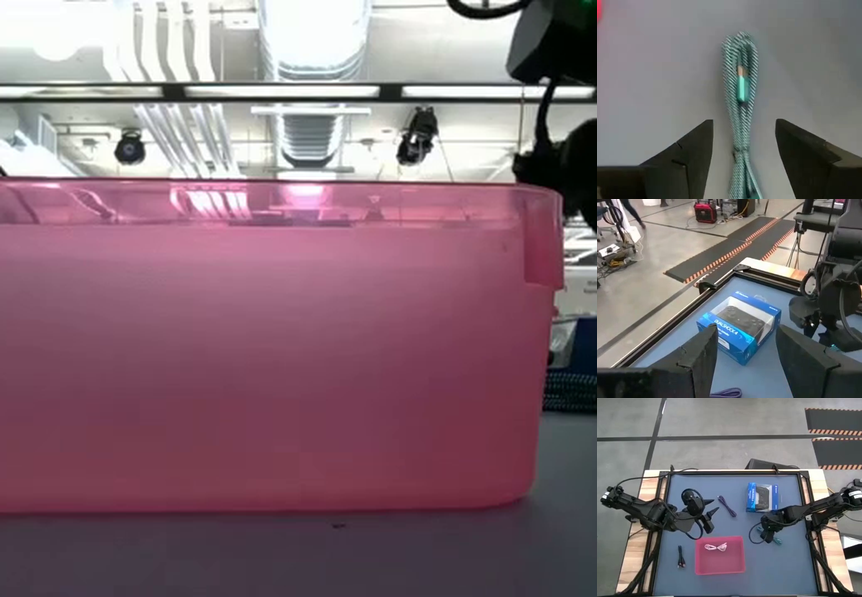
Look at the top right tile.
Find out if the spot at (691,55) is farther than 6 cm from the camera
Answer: Yes
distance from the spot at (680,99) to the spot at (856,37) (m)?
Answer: 0.146 m
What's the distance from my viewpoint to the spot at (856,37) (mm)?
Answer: 126 mm
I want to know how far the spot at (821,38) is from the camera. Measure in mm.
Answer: 131 mm
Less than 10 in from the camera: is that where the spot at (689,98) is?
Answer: Yes
